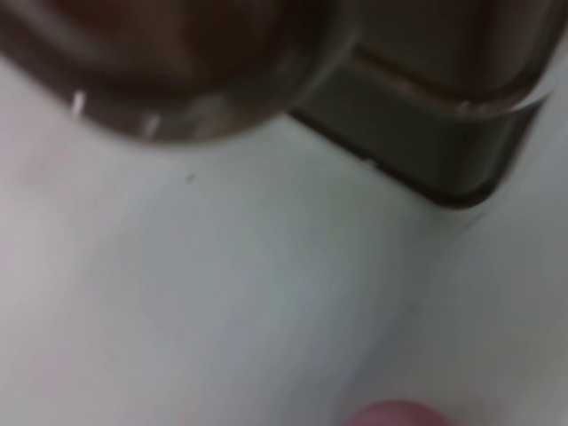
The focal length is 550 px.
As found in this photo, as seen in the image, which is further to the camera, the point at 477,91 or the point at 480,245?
the point at 480,245

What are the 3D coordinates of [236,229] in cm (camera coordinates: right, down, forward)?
(-1.5, 1.0, 25.3)

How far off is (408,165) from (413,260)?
44 mm

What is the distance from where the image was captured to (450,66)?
131mm

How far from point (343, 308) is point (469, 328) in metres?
0.05

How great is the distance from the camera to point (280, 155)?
25.5 centimetres

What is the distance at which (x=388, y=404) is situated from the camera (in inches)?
8.89

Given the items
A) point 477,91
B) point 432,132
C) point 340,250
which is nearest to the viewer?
point 477,91

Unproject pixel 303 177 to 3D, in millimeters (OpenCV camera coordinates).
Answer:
(15, -14, 252)

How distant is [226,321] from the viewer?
0.25 m

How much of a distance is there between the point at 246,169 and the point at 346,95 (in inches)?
2.94

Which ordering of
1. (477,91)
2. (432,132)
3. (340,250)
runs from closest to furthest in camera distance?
(477,91)
(432,132)
(340,250)

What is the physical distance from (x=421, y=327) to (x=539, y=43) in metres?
0.14

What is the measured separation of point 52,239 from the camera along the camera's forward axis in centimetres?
26.6

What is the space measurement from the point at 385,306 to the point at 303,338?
38mm

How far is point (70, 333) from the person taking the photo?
25.6 cm

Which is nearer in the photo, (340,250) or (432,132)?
(432,132)

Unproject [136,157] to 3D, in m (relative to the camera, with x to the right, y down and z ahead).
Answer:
(-0.064, -0.024, 0.267)

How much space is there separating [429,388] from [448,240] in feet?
0.20

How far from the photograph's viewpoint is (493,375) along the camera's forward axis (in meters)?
0.22

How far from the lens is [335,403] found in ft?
0.76

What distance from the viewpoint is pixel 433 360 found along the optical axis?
227mm

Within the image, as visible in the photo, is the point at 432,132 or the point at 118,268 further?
the point at 118,268
